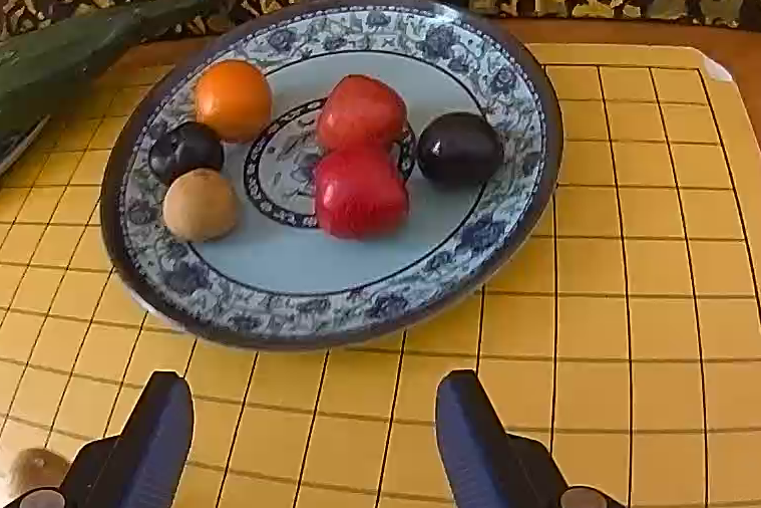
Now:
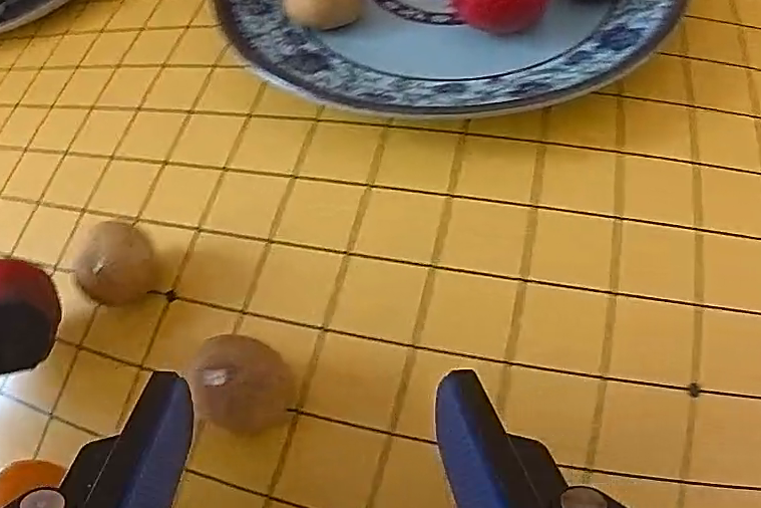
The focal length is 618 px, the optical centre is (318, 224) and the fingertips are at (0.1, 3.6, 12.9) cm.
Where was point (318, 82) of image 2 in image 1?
[193, 306]
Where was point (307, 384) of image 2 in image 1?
out of view
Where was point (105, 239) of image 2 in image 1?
[27, 457]
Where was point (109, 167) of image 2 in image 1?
[25, 374]
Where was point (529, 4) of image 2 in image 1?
[390, 211]
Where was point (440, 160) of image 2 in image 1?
[307, 378]
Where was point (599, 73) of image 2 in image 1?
[456, 284]
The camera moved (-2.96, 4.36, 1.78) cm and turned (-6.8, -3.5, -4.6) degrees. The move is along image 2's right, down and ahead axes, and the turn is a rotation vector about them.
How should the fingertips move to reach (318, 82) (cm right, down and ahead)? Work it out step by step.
In image 1: (193, 306)
Lens distortion: small
Corrected for the turn = (193, 306) rotated by (6.8, 3.5, 4.6) degrees = (230, 223)
Shift in y = 223 - 82 = 141 px
Pixels from centre = 223 - 224 = -1 px
Depth = (focal length * move down - pixels from centre * move ahead) / shift = (618 * 4.36 - (-1) * 1.78) / 141 = (2694.48 - (-1.78)) / 141 = 2696.26 / 141 = 19.1 cm
Right of the camera = (x - centre x) * depth / focal length = (318 - 318) * 19.1 / 618 = 0.0 cm
Down from the camera = (y - centre y) * depth / focal length = (82 - 224) * 19.1 / 618 = -4.4 cm
From the fingertips = (right, down, depth) - fingertips = (0.0, -4.4, 19.1) - (0.1, 3.6, 12.9) = (-0.1, -8.0, 6.2) cm
Between the fingers? no
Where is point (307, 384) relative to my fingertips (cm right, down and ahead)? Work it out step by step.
In image 1: out of view, so can't triangulate
Depth by eye: about 15.0 cm
Right of the camera = (x - centre x) * depth / focal length = (307 - 318) * 15.0 / 618 = -0.3 cm
Down from the camera = (y - centre y) * depth / focal length = (384 - 224) * 15.0 / 618 = 3.9 cm
From the fingertips = (right, down, depth) - fingertips = (-0.3, 3.9, 15.0) - (0.1, 3.6, 12.9) = (-0.4, 0.3, 2.1) cm
Between the fingers? no
